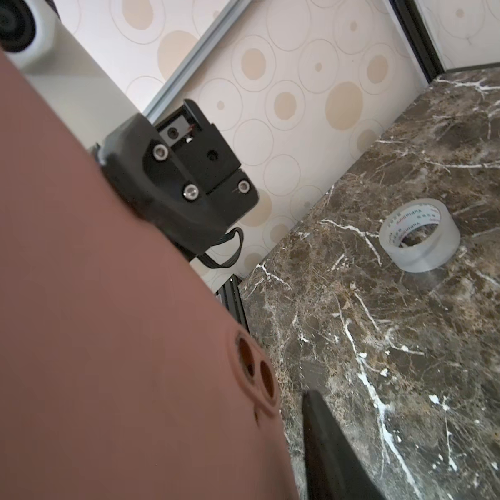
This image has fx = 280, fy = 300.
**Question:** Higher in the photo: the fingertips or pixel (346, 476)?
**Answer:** the fingertips

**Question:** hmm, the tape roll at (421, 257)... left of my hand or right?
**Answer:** right

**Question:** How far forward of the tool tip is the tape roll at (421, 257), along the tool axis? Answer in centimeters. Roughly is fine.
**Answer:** approx. 29 cm

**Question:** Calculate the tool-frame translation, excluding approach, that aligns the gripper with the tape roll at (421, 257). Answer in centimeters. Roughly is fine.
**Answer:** 23 cm right; 10 cm down

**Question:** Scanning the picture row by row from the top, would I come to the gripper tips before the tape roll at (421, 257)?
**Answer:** no

